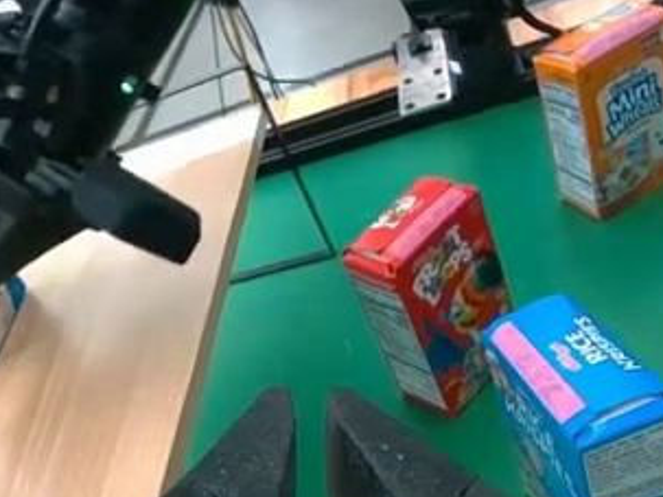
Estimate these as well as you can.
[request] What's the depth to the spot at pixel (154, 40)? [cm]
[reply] about 34.9 cm
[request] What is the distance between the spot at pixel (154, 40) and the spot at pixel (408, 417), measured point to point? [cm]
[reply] about 26.5 cm
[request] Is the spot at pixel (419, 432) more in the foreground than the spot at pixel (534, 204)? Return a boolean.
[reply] true
